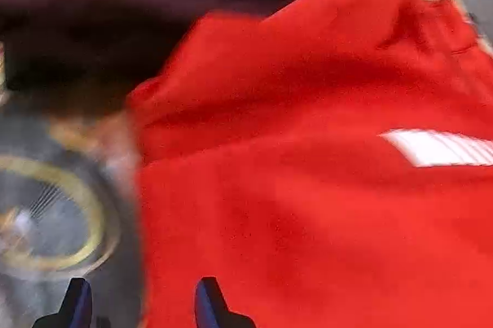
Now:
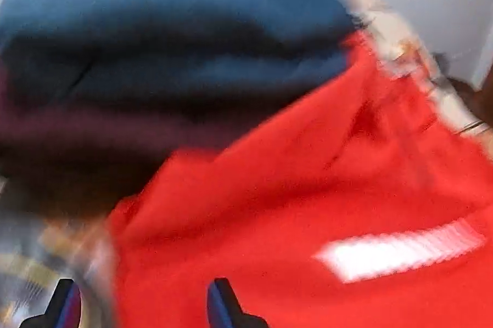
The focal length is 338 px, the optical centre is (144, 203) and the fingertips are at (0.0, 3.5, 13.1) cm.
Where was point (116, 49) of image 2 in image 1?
out of view
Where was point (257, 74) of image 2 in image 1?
out of view
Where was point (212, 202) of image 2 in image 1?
[247, 72]
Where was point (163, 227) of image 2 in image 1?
[189, 101]
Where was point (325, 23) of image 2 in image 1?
out of view
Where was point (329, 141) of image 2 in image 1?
[375, 22]
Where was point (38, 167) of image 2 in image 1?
[47, 49]
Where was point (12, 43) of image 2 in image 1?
out of view
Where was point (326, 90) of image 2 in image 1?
out of view
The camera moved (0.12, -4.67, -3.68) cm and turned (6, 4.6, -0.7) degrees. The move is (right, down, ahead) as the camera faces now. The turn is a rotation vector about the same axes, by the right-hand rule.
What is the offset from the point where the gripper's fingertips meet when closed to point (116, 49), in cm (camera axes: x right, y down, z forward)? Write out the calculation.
In image 1: out of view, so can't triangulate
Depth ≈ 16.4 cm
Right of the camera ≈ -1.5 cm
Down from the camera ≈ -8.1 cm
From the fingertips = (right, down, depth) - fingertips = (-1.5, -8.1, 16.4) - (0.0, 3.5, 13.1) = (-1.5, -11.6, 3.3) cm
Would the fingertips close on that exact spot? no
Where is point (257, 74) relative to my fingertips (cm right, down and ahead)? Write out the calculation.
In image 1: out of view, so can't triangulate
Depth ≈ 18.8 cm
Right of the camera ≈ 7.0 cm
Down from the camera ≈ -7.9 cm
From the fingertips = (right, down, depth) - fingertips = (7.0, -7.9, 18.8) - (0.0, 3.5, 13.1) = (7.0, -11.4, 5.7) cm
Would the fingertips close on that exact spot? no
